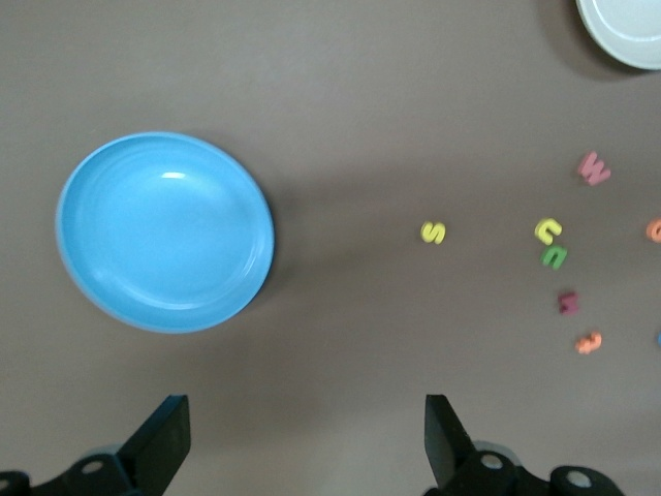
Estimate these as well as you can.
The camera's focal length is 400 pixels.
Prompt: I want to know how far the point at column 367, row 445 is from the camera.
Response: 0.513 m

Prompt: I want to know how far the point at column 392, row 189 is from the camera.
Response: 0.415 m

Prompt: I want to know how far the point at column 577, row 49 is from the camera.
Response: 0.392 m

Prompt: I want to know how far the point at column 432, row 197 is from the camera.
Response: 0.422 m

Prompt: I want to know how far the point at column 555, row 368 is from the camera.
Response: 0.510 m

Prompt: I want to know how far the point at column 565, row 357 is from the camera.
Response: 0.506 m

Prompt: Is distance camera to the point at column 574, row 355 smaller than 0.26 m?
Response: no

Prompt: What distance is there between the point at column 565, row 357 and the point at column 367, row 445?
Response: 0.278 m

